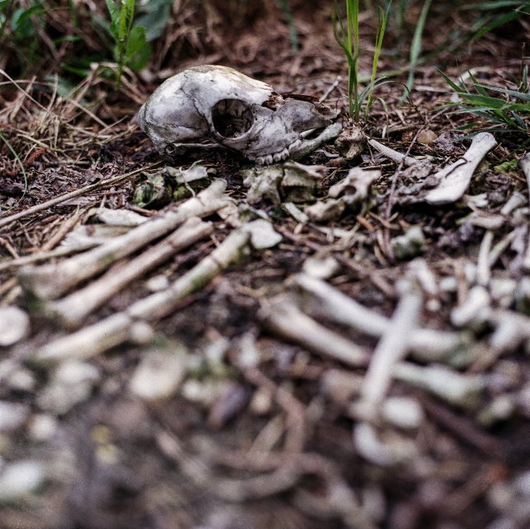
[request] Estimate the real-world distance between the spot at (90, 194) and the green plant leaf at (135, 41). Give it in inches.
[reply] about 5.2 in
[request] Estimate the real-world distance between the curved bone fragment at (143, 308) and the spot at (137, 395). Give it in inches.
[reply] about 1.8 in
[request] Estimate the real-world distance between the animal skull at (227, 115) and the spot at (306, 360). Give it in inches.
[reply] about 7.6 in
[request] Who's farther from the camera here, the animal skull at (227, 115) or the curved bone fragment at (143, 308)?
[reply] the animal skull
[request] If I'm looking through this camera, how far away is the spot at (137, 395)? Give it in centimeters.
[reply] about 31.6 cm
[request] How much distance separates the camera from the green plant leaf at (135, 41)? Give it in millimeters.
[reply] about 490 mm
